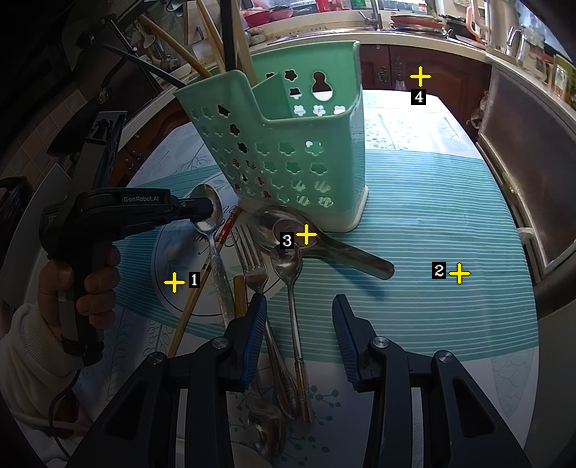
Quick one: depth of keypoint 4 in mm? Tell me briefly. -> Looking through the camera, keypoint 4 is about 495 mm away.
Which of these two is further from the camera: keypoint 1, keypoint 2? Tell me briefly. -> Between keypoint 1 and keypoint 2, the one lying at greater depth is keypoint 1.
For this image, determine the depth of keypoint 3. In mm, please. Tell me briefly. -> The camera is separated from keypoint 3 by 167 mm.
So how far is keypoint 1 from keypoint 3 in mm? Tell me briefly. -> The real-world distance between keypoint 1 and keypoint 3 is approximately 132 mm.
